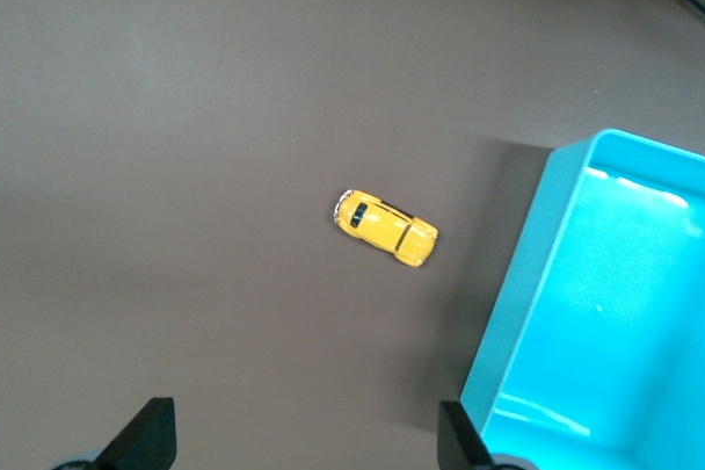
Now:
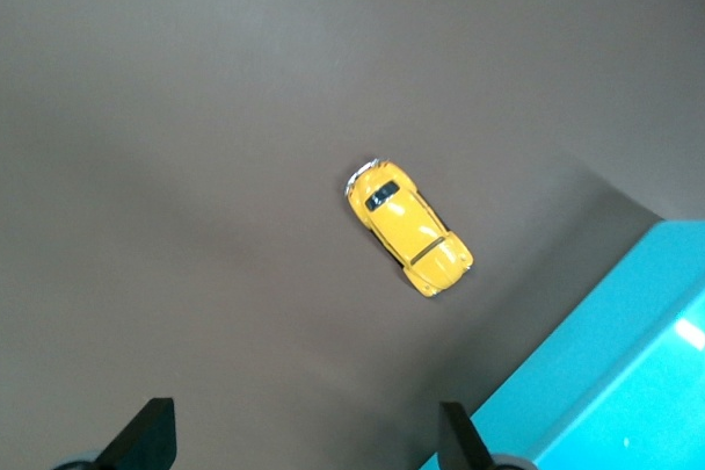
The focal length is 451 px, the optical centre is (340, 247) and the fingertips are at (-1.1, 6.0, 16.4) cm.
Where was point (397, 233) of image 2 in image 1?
[379, 234]
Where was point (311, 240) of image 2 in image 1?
[325, 262]
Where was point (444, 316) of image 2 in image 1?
[435, 273]
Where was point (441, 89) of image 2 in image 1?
[367, 128]
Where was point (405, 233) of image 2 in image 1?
[384, 231]
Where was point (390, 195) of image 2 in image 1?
[364, 211]
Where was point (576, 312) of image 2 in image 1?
[524, 233]
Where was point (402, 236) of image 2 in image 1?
[383, 234]
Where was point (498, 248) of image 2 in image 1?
[451, 215]
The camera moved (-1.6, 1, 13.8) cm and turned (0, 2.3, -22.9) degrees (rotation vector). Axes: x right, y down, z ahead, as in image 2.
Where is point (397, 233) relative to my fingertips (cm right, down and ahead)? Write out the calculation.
Match in image 1: (379, 234)
Lens distortion: small
With the camera's turn undone = (379, 234) rotated by (0, -2.3, 22.9) degrees = (363, 247)
Parallax in x = 363 - 397 = -34 px
Pixels from centre = 363 - 340 = 23 px
Depth = (focal length * move right - pixels from centre * move ahead) / parallax = (451 * (-1.6) - 23 * 13.8) / (-34) = (-721.6 - 317.4) / (-34) = -1039 / (-34) = 30.6 cm
Right of the camera = (x - centre x) * depth / focal length = (397 - 340) * 30.6 / 451 = 3.9 cm
Down from the camera = (y - centre y) * depth / focal length = (233 - 247) * 30.6 / 451 = -0.9 cm
Offset = (right, down, depth) - fingertips = (3.9, -0.9, 30.6) - (-1.1, 6.0, 16.4) = (5.0, -6.9, 14.2) cm
Between the fingers? no
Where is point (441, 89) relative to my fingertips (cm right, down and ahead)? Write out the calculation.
Match in image 1: (367, 128)
Lens distortion: small
With the camera's turn undone = (367, 128) rotated by (0, -2.3, 22.9) degrees = (393, 145)
Parallax in y = 145 - 89 = 56 px
Pixels from centre = 145 - 247 = -102 px
Depth = (focal length * move down - pixels from centre * move ahead) / parallax = (451 * 1 - (-102) * 13.8) / 56 = (451 - (-1407.6)) / 56 = 1858.6 / 56 = 33.2 cm
Right of the camera = (x - centre x) * depth / focal length = (441 - 340) * 33.2 / 451 = 7.4 cm
Down from the camera = (y - centre y) * depth / focal length = (89 - 247) * 33.2 / 451 = -11.6 cm
Offset = (right, down, depth) - fingertips = (7.4, -11.6, 33.2) - (-1.1, 6.0, 16.4) = (8.5, -17.6, 16.8) cm
Between the fingers? no
